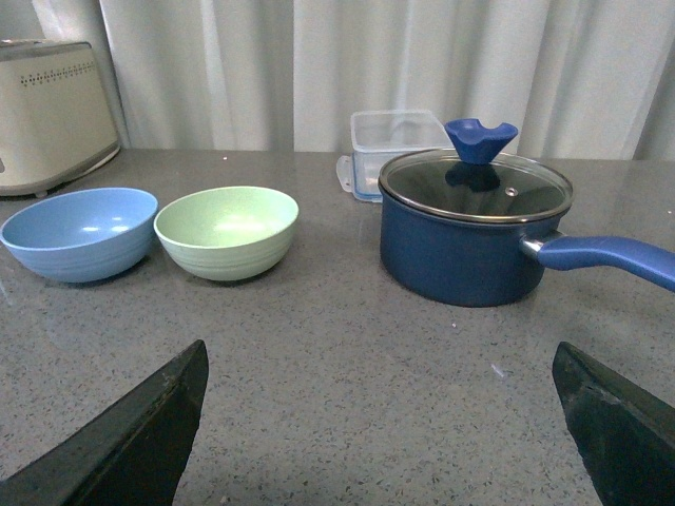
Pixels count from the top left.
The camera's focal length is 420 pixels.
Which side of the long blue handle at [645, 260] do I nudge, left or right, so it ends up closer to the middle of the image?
right
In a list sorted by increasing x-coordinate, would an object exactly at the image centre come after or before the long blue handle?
before
